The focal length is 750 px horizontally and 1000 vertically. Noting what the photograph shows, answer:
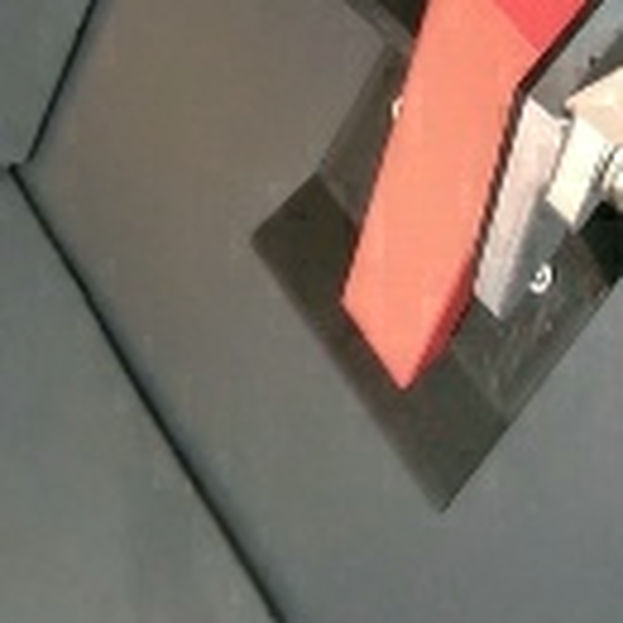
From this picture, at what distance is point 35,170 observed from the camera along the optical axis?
454 mm

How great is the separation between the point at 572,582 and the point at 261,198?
190mm

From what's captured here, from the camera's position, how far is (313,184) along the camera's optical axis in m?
0.342

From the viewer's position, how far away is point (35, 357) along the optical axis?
0.427 m

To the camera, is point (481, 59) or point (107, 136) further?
point (107, 136)

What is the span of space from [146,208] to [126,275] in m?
0.034

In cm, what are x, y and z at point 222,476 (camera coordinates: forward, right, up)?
(40.8, -4.8, -6.6)

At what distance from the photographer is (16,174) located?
0.466m

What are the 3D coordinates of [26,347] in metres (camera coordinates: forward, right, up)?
(0.428, -0.164, -0.015)

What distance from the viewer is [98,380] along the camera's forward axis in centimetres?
42.4

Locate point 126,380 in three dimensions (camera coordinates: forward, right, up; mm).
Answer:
(425, -104, -29)

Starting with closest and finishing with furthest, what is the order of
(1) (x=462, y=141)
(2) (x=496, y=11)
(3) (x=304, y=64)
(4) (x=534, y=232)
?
(4) (x=534, y=232), (2) (x=496, y=11), (1) (x=462, y=141), (3) (x=304, y=64)

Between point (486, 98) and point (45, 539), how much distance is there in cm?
30.2

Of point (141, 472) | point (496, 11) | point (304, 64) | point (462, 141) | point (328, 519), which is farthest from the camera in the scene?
point (141, 472)

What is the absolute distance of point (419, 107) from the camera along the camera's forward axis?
0.745 ft

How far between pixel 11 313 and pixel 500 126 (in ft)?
1.067

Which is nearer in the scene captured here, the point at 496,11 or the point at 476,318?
the point at 496,11

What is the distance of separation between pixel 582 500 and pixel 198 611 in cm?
19.4

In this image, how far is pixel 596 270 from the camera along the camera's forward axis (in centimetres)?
22.6

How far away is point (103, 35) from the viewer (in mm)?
410

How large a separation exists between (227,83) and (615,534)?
23.2 centimetres

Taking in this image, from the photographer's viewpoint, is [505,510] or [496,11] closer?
[496,11]

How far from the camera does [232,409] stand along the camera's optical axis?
1.305ft
